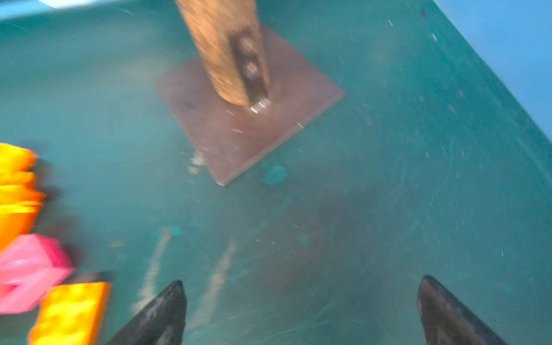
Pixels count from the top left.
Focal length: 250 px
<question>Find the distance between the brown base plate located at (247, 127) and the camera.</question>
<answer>228 mm</answer>
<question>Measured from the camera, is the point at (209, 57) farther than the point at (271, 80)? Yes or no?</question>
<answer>No</answer>
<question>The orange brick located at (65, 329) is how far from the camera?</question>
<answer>171 mm</answer>
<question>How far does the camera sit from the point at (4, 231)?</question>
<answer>197 mm</answer>
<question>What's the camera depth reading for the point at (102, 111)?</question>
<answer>258 mm</answer>
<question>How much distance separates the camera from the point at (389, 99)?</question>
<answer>225 mm</answer>
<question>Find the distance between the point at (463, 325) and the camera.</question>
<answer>69 mm</answer>
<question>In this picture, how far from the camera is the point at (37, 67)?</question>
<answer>298 mm</answer>
